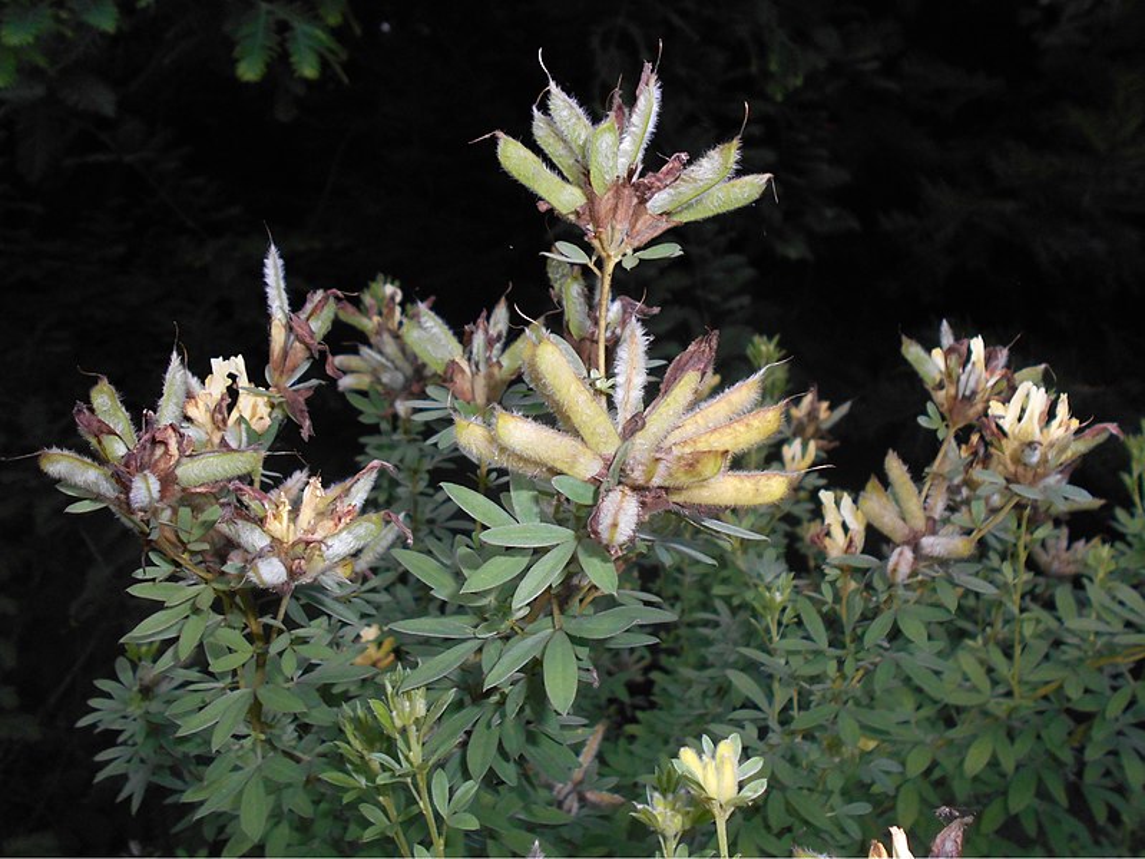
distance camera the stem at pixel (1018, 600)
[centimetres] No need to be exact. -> Maybe 45 centimetres.
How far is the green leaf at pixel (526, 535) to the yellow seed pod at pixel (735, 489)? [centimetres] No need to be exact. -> 4 centimetres
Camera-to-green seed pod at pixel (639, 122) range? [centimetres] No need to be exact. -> The green seed pod at pixel (639, 122) sits about 32 centimetres away.
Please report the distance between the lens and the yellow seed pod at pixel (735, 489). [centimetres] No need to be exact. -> Around 31 centimetres.
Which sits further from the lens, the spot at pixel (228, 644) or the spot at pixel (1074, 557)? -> The spot at pixel (1074, 557) is farther.
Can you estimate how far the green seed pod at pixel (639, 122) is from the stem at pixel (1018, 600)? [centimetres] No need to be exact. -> About 21 centimetres apart.
